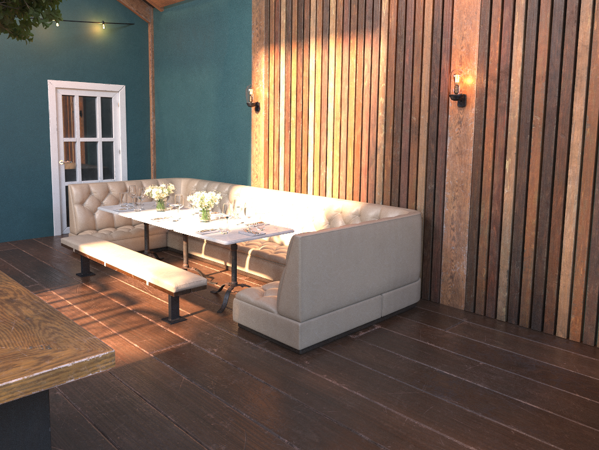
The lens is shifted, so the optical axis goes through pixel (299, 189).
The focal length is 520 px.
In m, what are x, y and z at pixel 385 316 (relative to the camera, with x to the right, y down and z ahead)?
(0.72, 1.06, 4.34)

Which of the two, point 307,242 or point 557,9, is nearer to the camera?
point 307,242

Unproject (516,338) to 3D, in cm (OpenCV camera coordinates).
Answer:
(168, 115, 400)

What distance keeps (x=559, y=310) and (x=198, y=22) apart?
579cm

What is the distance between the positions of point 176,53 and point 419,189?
463cm

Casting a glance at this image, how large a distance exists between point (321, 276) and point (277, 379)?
0.77m

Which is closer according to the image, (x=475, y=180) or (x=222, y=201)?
(x=475, y=180)

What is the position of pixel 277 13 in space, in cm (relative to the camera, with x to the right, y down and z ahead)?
(-26, -205, 603)

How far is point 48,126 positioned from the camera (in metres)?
7.28

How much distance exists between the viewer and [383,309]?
427cm

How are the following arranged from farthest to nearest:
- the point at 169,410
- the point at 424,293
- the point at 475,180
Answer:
1. the point at 424,293
2. the point at 475,180
3. the point at 169,410

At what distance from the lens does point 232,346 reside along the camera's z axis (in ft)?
12.4

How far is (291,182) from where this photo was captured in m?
6.07

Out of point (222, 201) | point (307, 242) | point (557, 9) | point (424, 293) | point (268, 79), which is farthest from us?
point (222, 201)

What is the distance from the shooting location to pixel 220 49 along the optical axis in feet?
22.8

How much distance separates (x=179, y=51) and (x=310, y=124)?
3007 millimetres

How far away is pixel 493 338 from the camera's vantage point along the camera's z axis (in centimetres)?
398

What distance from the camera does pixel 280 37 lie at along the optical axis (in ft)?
19.9

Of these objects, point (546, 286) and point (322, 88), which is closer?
point (546, 286)

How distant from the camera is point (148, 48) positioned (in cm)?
822

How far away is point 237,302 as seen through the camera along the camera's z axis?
4.07 meters

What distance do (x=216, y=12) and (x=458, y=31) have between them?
3.70 metres

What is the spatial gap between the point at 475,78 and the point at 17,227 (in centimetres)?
620
